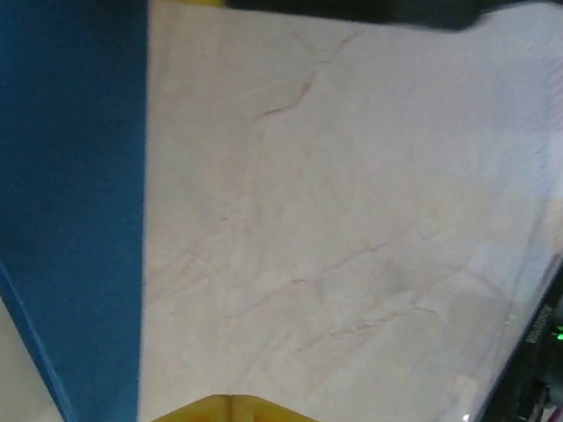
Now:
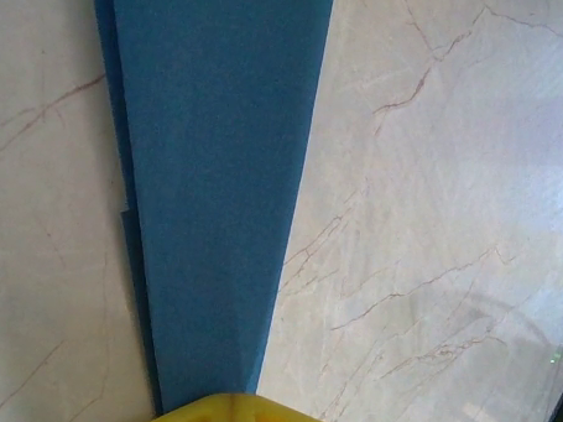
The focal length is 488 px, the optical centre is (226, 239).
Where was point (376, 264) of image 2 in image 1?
[273, 255]
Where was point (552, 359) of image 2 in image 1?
[496, 321]
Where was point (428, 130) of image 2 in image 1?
[320, 127]
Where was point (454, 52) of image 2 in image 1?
[344, 52]
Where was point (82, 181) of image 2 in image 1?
out of view
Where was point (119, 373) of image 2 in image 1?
[7, 372]
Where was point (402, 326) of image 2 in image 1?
[310, 307]
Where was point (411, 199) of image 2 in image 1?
[307, 193]
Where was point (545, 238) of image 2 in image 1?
[474, 210]
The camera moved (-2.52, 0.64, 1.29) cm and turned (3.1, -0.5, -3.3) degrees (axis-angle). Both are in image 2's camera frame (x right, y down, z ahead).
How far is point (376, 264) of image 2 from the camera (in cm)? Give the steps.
Same point in image 1: (273, 255)
Lens distortion: small
With the camera's turn undone = (273, 255) rotated by (-3.1, 0.5, 3.3) degrees = (276, 284)
Disparity in x = 276 - 376 = -100 px
Pixels from centre = 276 - 226 = 50 px
Depth = (focal length · move right - pixels from centre · move ahead) / disparity = (488 · (-2.52) - 50 · 1.29) / (-100) = (-1229.76 - 64.5) / (-100) = -1294.26 / (-100) = 12.9 cm
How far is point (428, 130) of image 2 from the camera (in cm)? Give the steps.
Same point in image 1: (320, 127)
Lens distortion: small
With the camera's turn undone = (320, 127) rotated by (-3.1, 0.5, 3.3) degrees = (329, 160)
Disparity in x = 329 - 428 = -99 px
Pixels from centre = 329 - 226 = 103 px
Depth = (focal length · move right - pixels from centre · move ahead) / disparity = (488 · (-2.52) - 103 · 1.29) / (-99) = (-1229.76 - 132.87) / (-99) = -1362.63 / (-99) = 13.8 cm
